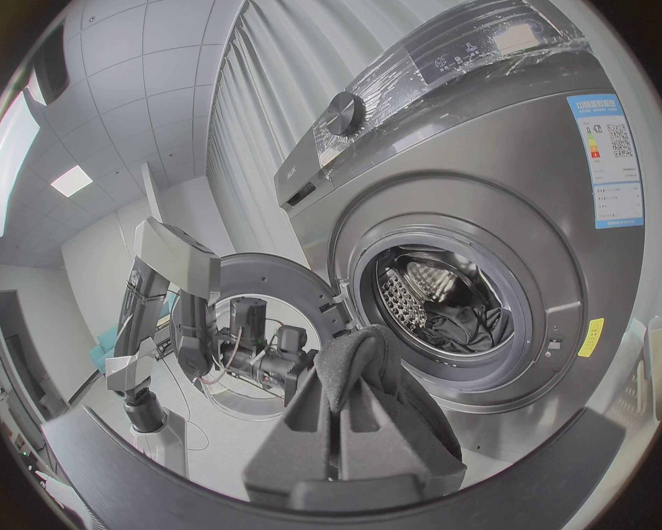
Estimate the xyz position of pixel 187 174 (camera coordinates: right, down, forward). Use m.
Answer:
(-3.218, -2.029, 3.172)

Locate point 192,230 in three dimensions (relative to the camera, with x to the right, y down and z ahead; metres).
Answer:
(-3.050, -0.757, 3.387)

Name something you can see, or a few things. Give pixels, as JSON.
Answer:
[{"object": "dark cloth", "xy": [364, 355]}]

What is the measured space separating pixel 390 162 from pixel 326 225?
18.4 cm

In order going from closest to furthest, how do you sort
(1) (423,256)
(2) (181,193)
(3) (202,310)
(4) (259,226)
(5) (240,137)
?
(3) (202,310)
(1) (423,256)
(5) (240,137)
(4) (259,226)
(2) (181,193)

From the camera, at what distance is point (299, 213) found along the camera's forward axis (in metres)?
0.411

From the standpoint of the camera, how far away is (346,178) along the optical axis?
0.258m

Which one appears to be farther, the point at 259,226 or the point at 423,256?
the point at 259,226

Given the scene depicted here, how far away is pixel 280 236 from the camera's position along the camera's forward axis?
1.724 meters

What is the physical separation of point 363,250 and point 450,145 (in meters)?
0.202

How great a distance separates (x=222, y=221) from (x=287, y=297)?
14.033 feet

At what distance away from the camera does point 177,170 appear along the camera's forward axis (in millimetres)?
2846

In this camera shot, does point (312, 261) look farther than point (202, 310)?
Yes

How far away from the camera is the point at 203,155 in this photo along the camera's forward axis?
289.6 centimetres

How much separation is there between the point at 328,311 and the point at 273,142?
1322 mm

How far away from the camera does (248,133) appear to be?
1.370 metres

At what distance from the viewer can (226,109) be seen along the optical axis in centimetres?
155.4

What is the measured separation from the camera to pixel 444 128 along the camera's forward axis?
133 millimetres
